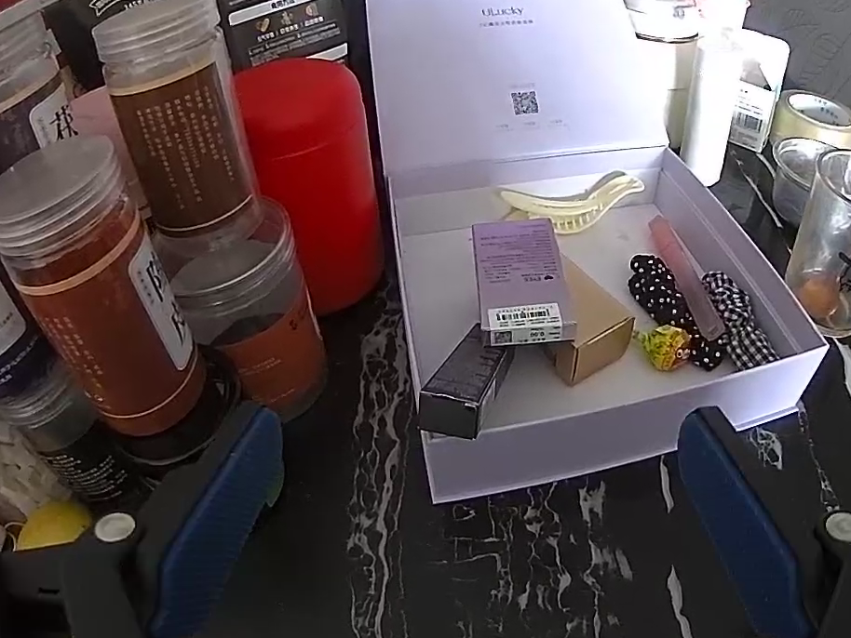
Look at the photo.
- width (the purple carton at (525,304)) (cm): 4.9
- range to the white box at (494,6) (cm): 44.7
- 3D dist the white box at (494,6) to the purple carton at (525,304) (cm): 27.4
